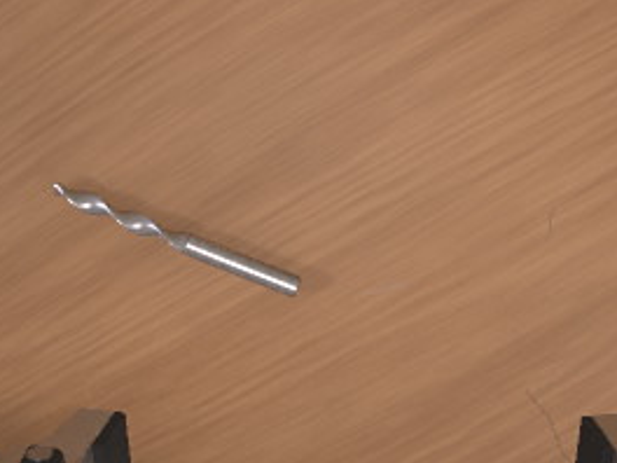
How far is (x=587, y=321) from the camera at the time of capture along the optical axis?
7.14 inches

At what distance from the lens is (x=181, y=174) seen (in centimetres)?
18.0

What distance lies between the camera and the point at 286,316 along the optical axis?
0.19 metres

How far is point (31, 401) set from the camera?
197 millimetres

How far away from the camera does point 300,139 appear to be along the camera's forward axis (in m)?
0.18

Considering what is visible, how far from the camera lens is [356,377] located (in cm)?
18.9

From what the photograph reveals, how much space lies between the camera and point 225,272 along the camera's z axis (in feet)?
0.61

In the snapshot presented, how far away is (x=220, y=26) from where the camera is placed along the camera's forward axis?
172mm
